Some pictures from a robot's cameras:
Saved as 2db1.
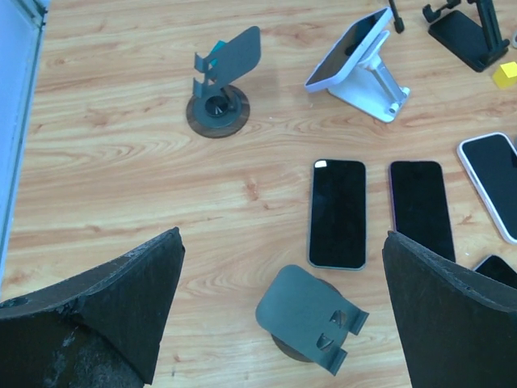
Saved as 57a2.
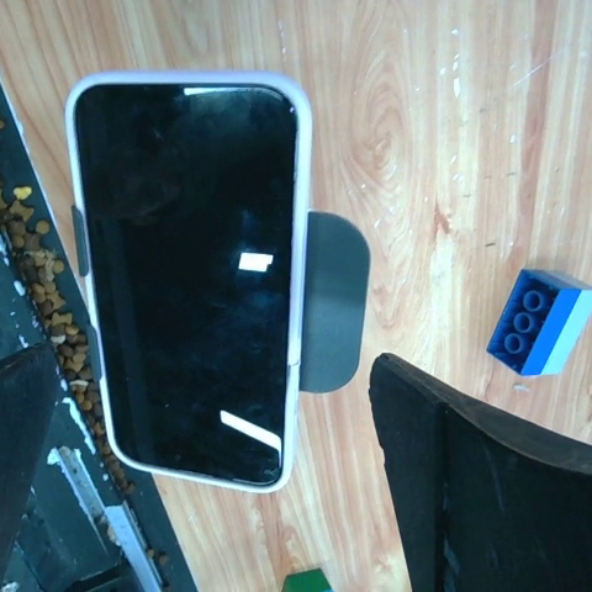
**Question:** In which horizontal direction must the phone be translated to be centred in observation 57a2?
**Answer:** Right.

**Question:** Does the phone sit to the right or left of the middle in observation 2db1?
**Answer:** Right.

